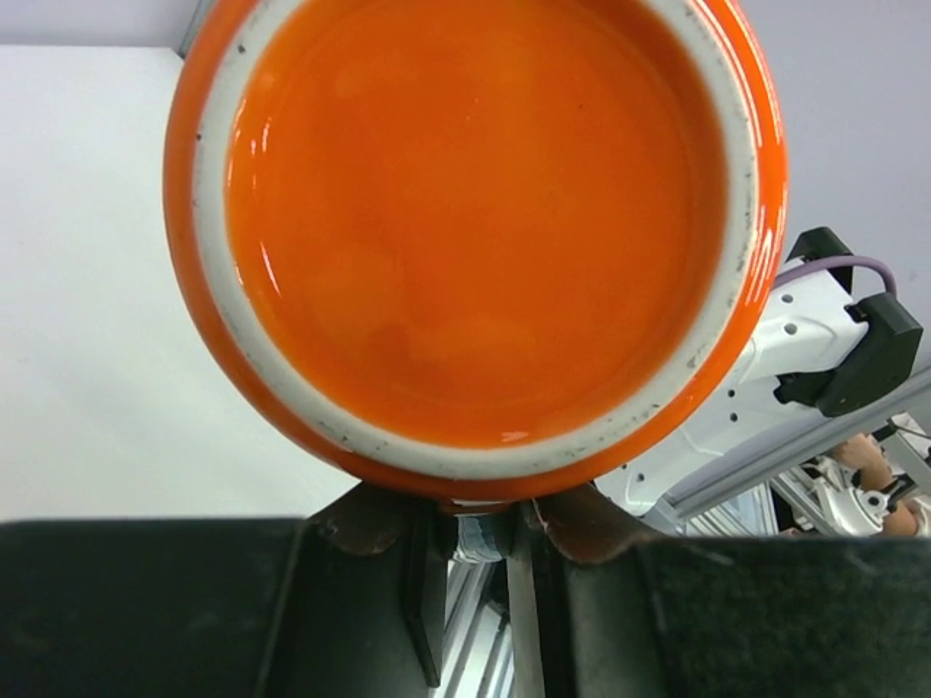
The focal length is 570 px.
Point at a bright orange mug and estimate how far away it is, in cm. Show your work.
Pixel: (476, 229)
Edges: (170, 250), (778, 250)
Size in pixels = 778 - 170 = 608 px
True size ~ 8.5 cm
Distance from the camera = focal length * true size / size in pixels = 570 * 8.5 / 608 = 8.0 cm
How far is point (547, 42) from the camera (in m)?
0.081
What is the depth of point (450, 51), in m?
0.082
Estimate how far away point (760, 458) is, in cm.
89.3
